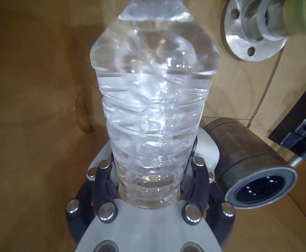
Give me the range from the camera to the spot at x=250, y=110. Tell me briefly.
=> From where the picture was taken, the spot at x=250, y=110 is about 11.7 cm away.
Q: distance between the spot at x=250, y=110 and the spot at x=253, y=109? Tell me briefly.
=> Going straight from the spot at x=250, y=110 to the spot at x=253, y=109 covers 0.3 cm.
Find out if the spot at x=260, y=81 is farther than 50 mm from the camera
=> yep
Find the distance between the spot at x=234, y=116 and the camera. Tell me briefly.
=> Measured from the camera, the spot at x=234, y=116 is 12.2 cm away.
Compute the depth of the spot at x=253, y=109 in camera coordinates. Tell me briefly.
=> The z-distance from the camera to the spot at x=253, y=109 is 11.6 cm.
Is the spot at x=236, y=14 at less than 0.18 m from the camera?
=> yep
